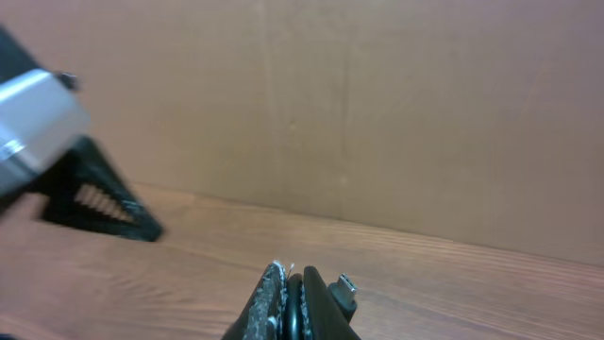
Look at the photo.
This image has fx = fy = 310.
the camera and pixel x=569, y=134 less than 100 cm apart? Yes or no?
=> Yes.
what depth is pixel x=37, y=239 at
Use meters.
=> 0.704 m.
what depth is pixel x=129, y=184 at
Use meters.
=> 0.852 m.
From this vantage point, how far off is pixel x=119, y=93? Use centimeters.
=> 67.6 cm.
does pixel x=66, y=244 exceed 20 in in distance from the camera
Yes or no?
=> Yes.
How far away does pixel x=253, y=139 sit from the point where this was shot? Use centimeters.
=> 63.0 cm.
